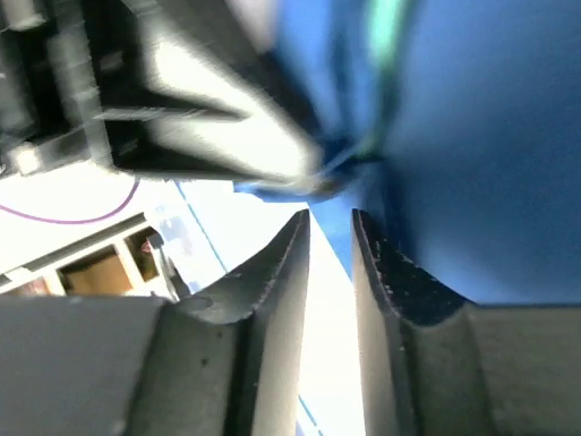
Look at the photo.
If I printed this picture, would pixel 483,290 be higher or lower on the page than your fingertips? lower
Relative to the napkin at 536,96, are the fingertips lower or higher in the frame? lower
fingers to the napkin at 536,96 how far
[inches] 3.0 inches
